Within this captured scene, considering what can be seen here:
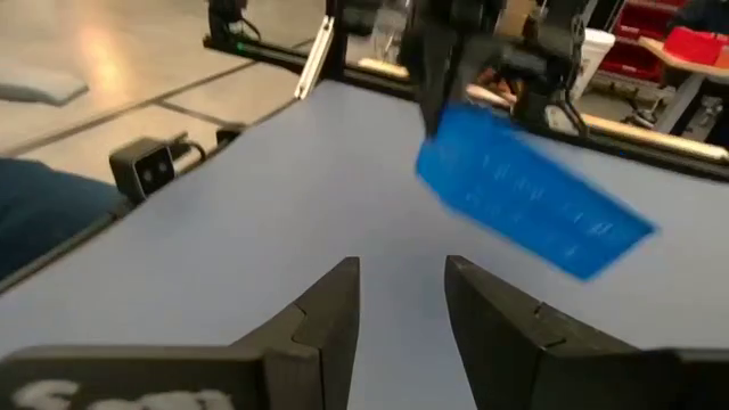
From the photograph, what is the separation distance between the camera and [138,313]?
0.891ft

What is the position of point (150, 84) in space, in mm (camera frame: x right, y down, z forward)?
(-1355, -766, 2305)

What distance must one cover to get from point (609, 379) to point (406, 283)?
28.6 centimetres

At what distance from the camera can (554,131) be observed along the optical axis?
0.604 m

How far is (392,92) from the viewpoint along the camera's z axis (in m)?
0.668

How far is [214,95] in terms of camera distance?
2337 mm

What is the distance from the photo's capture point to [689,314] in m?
0.331

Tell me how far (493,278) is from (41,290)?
33.8cm

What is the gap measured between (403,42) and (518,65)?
0.404 feet

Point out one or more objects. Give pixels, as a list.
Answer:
- basket (530,199)

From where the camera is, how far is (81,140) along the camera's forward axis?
175.9cm

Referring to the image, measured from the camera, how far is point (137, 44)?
273.9cm

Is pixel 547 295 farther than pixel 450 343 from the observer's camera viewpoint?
Yes

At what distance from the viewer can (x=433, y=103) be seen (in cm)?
26.8

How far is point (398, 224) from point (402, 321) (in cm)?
11.9

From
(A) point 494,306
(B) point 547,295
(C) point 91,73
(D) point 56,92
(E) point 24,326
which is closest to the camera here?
(A) point 494,306

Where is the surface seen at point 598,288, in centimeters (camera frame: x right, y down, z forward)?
(22.0, 7.8, 34.5)

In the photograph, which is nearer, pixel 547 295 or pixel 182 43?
pixel 547 295
